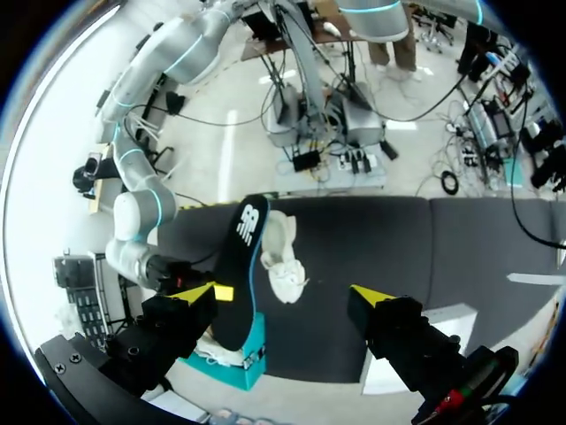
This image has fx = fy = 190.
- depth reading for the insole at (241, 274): 0.260 m
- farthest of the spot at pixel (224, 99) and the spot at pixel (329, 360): the spot at pixel (224, 99)
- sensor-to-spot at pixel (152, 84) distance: 2.307 m
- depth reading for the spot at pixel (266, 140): 1.564 m
